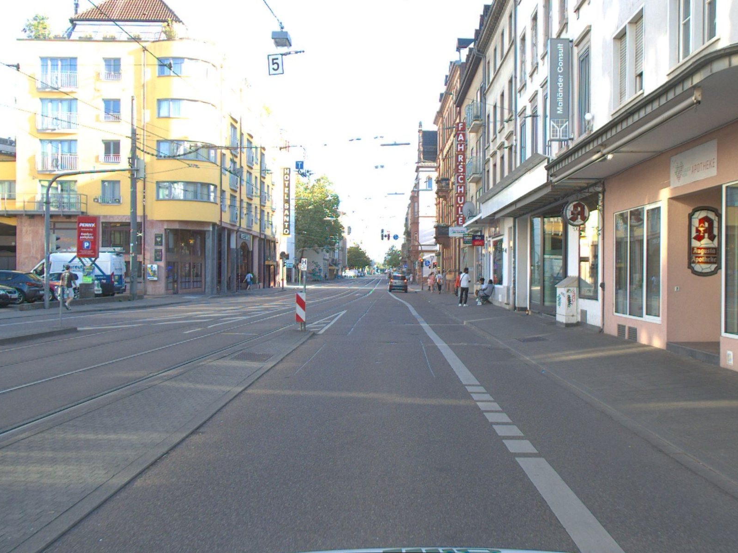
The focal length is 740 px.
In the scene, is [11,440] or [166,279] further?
[166,279]

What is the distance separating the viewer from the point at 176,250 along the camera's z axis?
185 ft

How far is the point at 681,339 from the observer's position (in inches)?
512

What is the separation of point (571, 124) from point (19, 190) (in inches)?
1722

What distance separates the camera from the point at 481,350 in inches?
609

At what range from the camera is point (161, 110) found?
52.9 m

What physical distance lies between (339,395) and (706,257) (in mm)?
7954

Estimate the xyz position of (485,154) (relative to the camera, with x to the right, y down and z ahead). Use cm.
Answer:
(632, -635, 4028)

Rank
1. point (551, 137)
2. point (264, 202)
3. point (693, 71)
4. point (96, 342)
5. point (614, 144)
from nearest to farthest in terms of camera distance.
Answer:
point (693, 71) < point (614, 144) < point (96, 342) < point (551, 137) < point (264, 202)

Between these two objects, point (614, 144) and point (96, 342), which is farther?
point (96, 342)

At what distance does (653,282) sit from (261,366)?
7999 mm

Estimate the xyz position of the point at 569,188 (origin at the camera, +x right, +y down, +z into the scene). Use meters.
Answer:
(5.45, -2.29, 20.04)

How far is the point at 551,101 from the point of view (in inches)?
815

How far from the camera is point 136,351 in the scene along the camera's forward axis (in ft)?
50.8

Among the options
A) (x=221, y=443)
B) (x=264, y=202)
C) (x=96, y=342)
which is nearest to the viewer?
(x=221, y=443)

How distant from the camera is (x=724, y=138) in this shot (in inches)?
444

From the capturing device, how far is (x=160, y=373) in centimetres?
1233

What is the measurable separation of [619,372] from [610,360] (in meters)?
1.29

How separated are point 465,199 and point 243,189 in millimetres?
24538

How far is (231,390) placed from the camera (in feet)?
31.9

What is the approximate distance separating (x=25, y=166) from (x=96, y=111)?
6126mm

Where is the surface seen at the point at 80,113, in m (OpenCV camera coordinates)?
(-20.07, -10.83, 52.76)

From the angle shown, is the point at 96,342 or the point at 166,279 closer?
the point at 96,342
